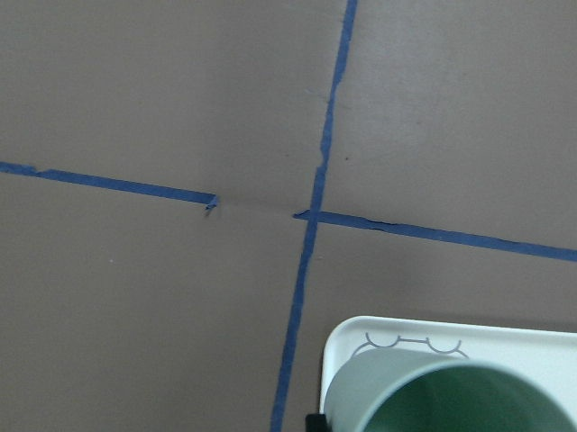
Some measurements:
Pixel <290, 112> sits 393 mm from the camera.
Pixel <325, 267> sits 364 mm from the camera.
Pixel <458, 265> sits 359 mm from the camera.
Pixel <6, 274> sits 377 mm from the camera.
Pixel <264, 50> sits 406 mm from the camera.
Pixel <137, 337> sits 361 mm from the camera.
